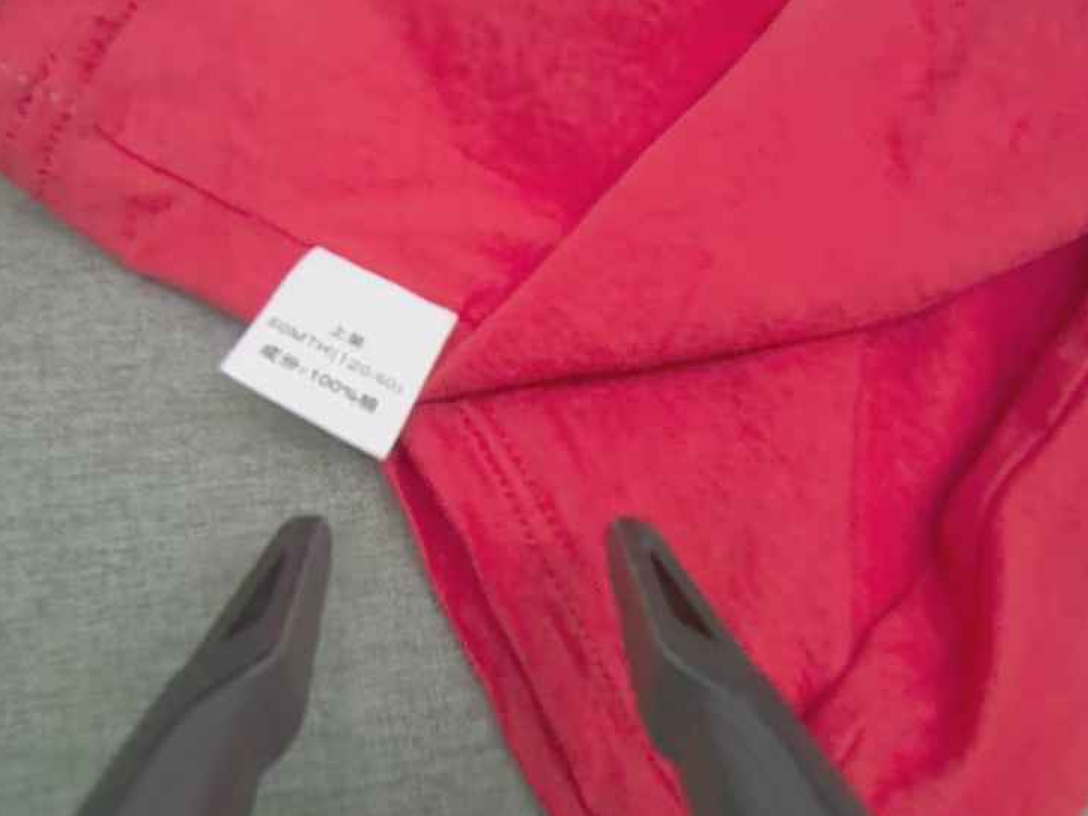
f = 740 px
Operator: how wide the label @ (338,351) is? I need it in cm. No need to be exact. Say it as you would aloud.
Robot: Three centimetres.
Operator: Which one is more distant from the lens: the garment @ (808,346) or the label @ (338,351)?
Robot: The garment.
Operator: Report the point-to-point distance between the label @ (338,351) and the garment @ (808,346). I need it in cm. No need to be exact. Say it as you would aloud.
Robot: Nine centimetres.
